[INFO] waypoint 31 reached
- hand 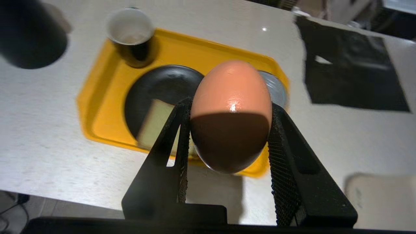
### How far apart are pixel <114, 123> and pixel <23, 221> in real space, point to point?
About 41.6 inches.

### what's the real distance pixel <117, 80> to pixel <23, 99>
About 7.1 inches.

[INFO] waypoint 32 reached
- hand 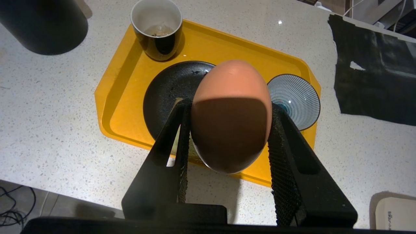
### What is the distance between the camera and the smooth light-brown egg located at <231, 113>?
About 4.1 inches.

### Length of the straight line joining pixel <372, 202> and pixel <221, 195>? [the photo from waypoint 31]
About 11.6 inches.

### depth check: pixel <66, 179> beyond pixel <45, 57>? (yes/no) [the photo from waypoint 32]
No.

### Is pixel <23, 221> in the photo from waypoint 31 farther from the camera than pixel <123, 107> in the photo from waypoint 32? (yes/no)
Yes.

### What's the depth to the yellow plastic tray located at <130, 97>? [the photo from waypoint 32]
About 16.0 inches.

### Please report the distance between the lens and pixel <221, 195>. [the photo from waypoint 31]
About 15.3 inches.

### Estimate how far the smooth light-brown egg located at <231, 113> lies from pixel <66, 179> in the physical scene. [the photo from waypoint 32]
About 14.5 inches.

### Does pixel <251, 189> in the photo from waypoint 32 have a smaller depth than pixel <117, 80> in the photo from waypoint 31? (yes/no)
Yes.

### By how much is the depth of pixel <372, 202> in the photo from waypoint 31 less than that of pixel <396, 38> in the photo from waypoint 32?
4.2 inches.

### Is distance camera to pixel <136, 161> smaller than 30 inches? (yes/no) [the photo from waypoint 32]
Yes.

